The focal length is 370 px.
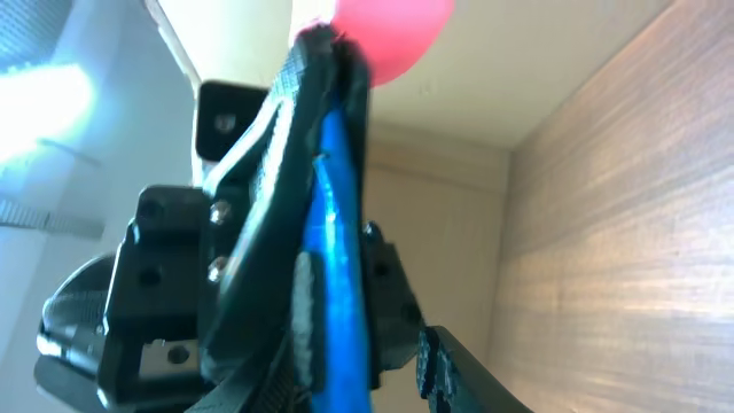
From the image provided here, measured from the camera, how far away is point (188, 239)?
12.9 cm

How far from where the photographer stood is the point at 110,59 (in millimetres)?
1758

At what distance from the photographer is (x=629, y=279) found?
0.440m

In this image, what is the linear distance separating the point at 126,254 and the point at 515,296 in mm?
742

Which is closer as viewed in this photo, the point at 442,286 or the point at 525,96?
the point at 525,96

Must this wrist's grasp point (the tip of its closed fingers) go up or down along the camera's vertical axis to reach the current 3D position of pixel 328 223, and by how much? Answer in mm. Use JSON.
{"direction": "up", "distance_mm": 31}

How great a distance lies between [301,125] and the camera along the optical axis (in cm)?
7.8

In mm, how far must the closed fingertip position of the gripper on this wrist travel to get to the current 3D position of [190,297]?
60

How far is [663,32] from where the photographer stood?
1.533 ft

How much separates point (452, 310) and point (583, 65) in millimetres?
524

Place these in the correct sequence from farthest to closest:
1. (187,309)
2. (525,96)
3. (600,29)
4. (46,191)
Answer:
(46,191), (525,96), (600,29), (187,309)

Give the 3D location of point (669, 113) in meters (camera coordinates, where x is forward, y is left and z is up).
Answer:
(0.429, -0.357, 0.108)

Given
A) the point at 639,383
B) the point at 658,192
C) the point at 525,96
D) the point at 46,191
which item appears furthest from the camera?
the point at 46,191

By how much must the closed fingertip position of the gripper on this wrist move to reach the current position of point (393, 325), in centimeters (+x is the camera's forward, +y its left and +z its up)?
(3.2, -1.1, -0.6)

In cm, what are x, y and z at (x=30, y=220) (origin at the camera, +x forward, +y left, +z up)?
(165.0, 149.2, -6.8)

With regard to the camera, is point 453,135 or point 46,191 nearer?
point 453,135

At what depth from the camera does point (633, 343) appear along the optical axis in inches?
16.22

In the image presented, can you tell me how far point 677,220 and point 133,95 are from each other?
2.069 meters

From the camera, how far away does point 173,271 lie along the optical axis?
12.3 centimetres

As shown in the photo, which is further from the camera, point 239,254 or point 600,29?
point 600,29

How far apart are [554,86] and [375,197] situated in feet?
1.377

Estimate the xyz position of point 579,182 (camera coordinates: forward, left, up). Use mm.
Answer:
(589, -345, 36)

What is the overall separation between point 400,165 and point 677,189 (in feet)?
1.803

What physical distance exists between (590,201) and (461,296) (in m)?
0.354

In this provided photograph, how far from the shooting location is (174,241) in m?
0.127

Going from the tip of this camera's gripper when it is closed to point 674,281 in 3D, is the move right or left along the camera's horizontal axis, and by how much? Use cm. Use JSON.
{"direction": "right", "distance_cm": 31.9}

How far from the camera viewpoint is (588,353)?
0.482 m
